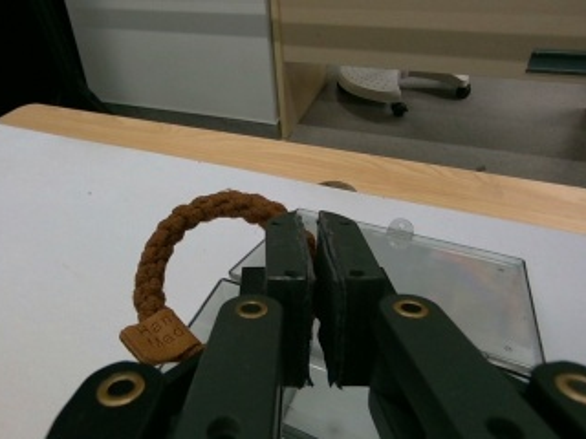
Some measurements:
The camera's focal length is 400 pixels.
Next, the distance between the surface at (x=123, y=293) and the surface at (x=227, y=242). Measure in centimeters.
9.1

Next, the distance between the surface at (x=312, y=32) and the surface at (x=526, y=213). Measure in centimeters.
114.9

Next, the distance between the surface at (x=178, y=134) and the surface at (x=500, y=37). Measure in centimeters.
106.8

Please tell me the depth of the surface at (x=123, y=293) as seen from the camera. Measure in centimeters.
29.8

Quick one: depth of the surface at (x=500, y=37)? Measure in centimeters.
116.3

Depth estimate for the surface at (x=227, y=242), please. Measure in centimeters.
33.4

